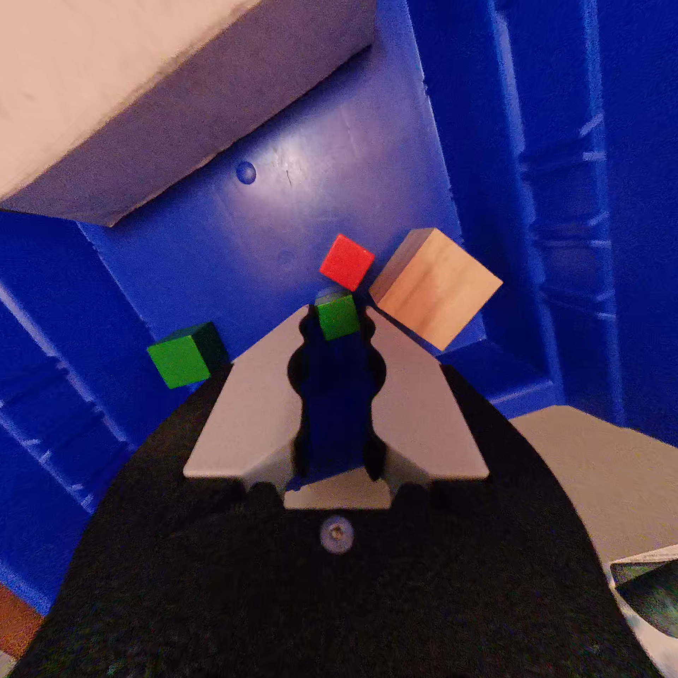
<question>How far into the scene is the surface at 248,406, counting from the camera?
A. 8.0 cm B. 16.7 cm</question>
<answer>A</answer>
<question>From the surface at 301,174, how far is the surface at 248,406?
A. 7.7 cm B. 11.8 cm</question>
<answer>B</answer>
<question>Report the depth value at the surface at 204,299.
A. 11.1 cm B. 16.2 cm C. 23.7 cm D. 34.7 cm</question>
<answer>B</answer>
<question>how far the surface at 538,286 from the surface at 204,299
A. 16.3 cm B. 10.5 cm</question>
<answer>A</answer>
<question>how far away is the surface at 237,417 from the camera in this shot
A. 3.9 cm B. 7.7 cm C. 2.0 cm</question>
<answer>B</answer>
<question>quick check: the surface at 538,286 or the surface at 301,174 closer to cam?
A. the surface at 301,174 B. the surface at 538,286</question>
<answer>B</answer>
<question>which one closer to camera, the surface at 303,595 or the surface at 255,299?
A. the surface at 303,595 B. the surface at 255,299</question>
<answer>A</answer>
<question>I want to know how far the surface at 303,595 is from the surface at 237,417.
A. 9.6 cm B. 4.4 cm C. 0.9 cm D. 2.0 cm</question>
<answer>B</answer>
